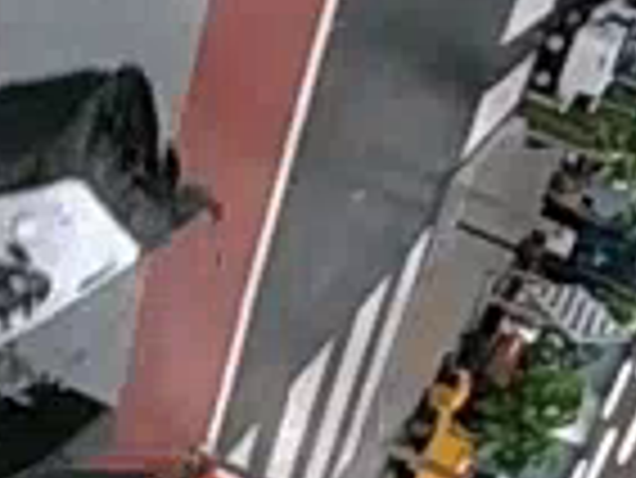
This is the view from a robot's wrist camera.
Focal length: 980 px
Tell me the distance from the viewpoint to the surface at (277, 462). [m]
The surface at (277, 462) sits about 5.83 m away.
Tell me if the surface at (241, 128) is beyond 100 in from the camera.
yes
